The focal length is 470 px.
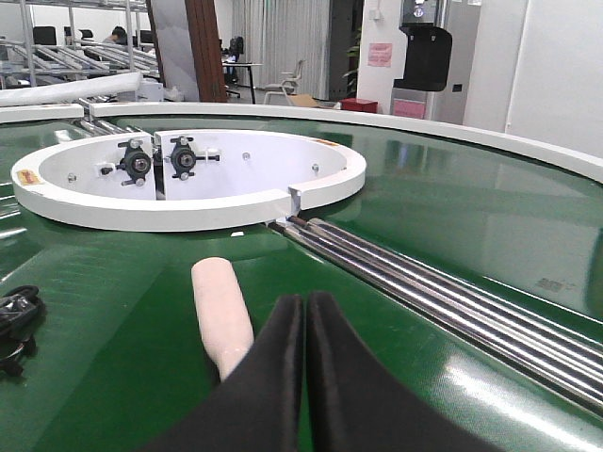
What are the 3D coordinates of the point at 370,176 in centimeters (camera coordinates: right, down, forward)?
(14.6, -7.3, 98.8)

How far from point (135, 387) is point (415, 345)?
24.2 cm

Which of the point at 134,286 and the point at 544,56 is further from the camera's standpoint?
the point at 544,56

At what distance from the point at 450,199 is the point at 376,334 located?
47.6cm

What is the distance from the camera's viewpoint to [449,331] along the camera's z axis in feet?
1.470

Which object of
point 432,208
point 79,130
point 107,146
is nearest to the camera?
point 432,208

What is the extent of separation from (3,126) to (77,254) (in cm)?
96.5

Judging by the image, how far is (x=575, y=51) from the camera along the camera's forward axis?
2.999 meters

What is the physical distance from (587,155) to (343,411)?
121.7 cm

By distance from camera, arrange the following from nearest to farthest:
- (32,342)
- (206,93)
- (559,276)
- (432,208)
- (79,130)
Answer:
1. (32,342)
2. (559,276)
3. (432,208)
4. (79,130)
5. (206,93)

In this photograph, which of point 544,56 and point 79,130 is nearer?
point 79,130

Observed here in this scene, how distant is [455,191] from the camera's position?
2.948 feet

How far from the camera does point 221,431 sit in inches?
2.57

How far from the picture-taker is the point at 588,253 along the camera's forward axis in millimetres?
637

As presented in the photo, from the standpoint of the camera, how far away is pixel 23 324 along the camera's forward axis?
0.417 meters

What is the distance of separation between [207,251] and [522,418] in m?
0.388

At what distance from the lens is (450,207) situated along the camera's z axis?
2.649ft

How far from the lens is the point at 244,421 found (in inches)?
2.68

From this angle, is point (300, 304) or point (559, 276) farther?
point (559, 276)

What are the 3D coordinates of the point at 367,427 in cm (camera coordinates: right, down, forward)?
(0.9, 3.1, 6.7)

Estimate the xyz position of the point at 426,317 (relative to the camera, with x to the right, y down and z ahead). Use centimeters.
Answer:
(12.5, 10.8, 47.0)

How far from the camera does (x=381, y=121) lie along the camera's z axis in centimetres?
158.7

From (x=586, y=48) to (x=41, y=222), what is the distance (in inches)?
130.14
